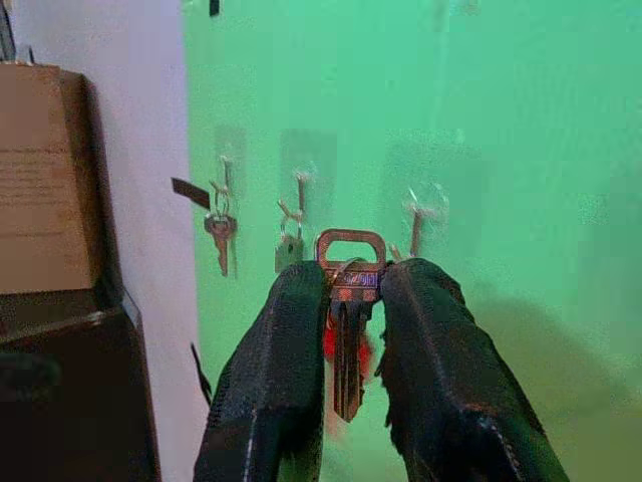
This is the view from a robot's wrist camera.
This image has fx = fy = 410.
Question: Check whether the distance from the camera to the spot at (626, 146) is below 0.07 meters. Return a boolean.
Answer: false

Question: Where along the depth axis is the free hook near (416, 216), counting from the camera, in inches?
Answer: 5.8 inches

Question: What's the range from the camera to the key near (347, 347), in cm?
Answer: 10.6 centimeters

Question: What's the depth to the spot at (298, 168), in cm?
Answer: 20.8 centimeters

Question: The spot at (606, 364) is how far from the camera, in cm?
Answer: 10.2 centimeters

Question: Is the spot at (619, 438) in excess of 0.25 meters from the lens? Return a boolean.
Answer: false

